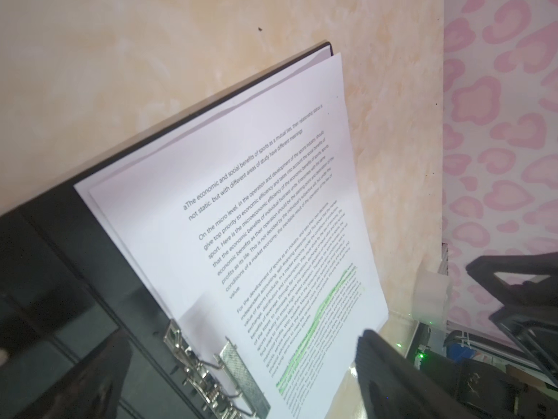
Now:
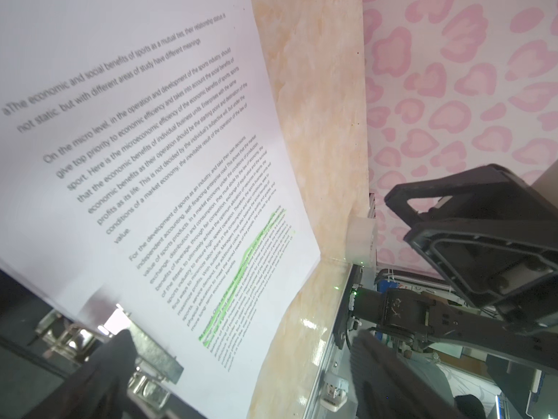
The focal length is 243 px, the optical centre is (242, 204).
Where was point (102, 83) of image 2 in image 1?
[237, 178]
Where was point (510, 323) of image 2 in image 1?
moved
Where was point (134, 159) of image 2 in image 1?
[249, 231]
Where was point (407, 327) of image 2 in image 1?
[489, 411]
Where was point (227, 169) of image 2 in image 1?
[311, 232]
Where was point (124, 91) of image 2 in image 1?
[249, 180]
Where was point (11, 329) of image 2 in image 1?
[165, 361]
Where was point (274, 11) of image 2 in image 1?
[360, 88]
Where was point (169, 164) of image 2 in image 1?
[270, 233]
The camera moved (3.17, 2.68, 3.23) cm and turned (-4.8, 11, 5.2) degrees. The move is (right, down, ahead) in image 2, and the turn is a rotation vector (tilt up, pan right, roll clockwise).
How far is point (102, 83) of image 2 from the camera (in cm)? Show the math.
Same point in image 1: (237, 178)
Lens distortion: small, but non-square pixels can throw off triangulation
Depth ≈ 11.4 cm
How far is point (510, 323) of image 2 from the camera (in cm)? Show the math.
Same point in image 1: it moved, so can't triangulate
Depth ≈ 16.1 cm
